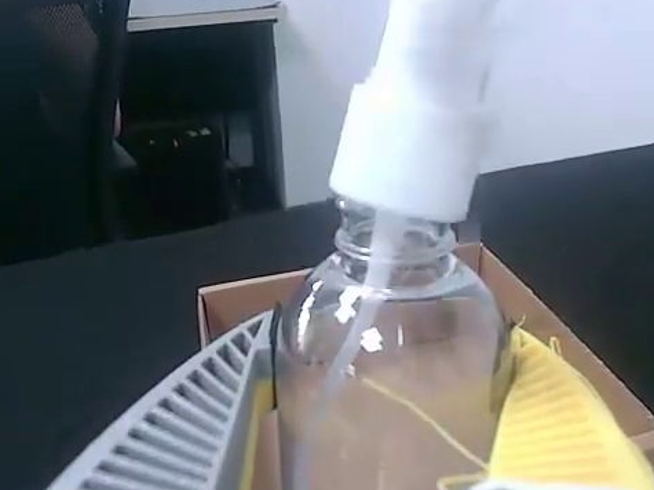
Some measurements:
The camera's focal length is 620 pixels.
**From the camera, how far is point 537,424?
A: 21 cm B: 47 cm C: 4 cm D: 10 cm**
D: 10 cm

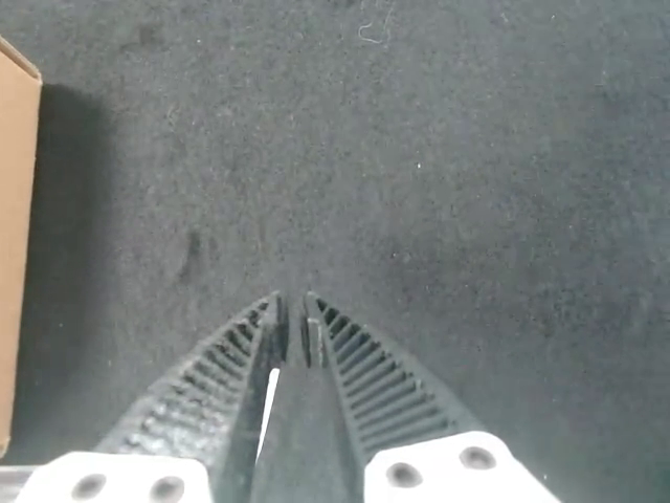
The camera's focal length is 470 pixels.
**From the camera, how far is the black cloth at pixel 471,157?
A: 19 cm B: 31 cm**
A: 19 cm

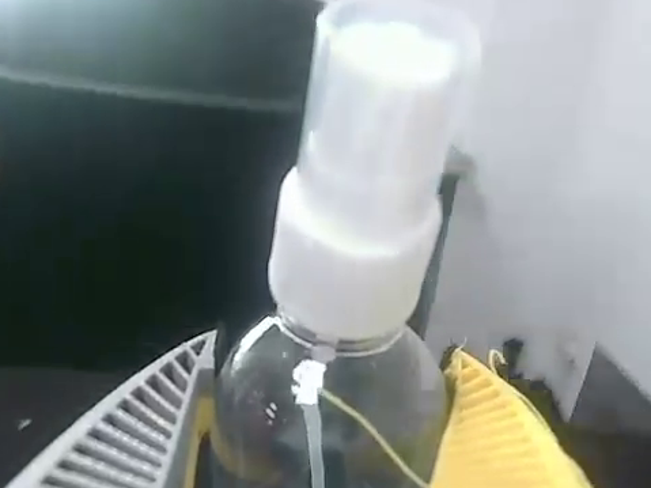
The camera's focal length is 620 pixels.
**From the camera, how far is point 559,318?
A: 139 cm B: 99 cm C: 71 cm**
A: 139 cm

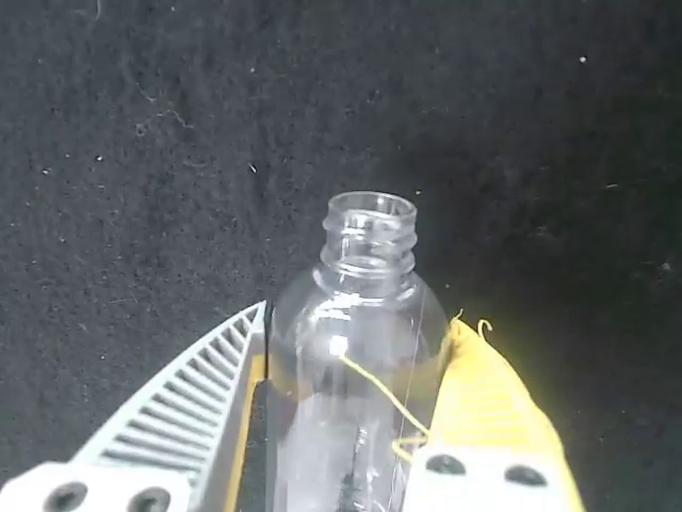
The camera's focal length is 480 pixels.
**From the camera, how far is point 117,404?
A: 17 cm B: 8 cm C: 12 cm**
A: 17 cm

